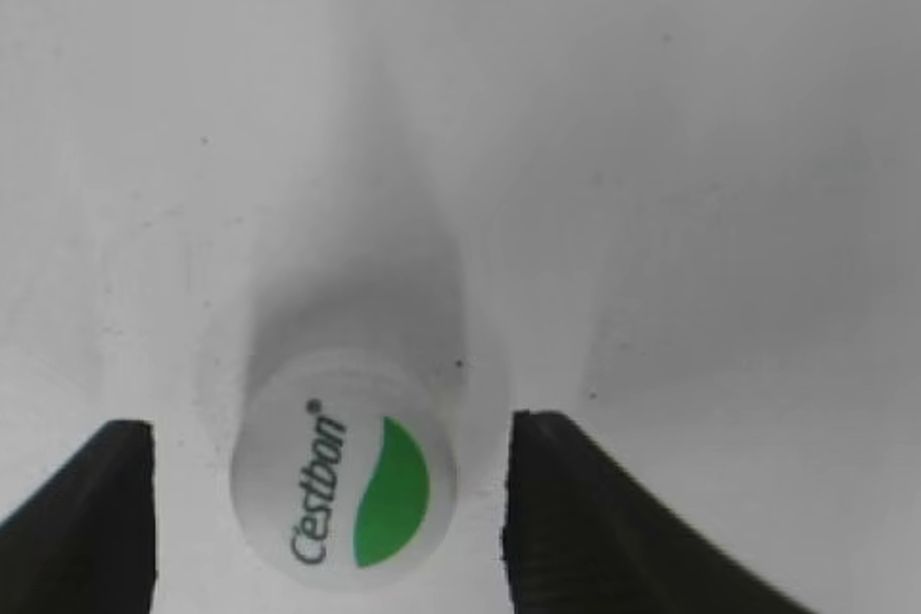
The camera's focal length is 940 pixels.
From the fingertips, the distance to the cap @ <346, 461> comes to 0.004 meters.
